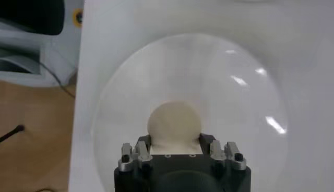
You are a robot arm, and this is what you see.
- What's farther from the viewpoint: point (198,184) or the plate at pixel (237,98)?
= plate at pixel (237,98)
- Guess how far point (27,66) is from the lens. Measure in cm.
= 71.7
- Which has the larger distance to the camera, point (196,81) or point (51,182)?
= point (51,182)
- Point (1,132) and point (200,57): which of them is farther from the lens?
= point (1,132)
- How far is point (105,72) from where the picture was taken in cm?
= 27.0
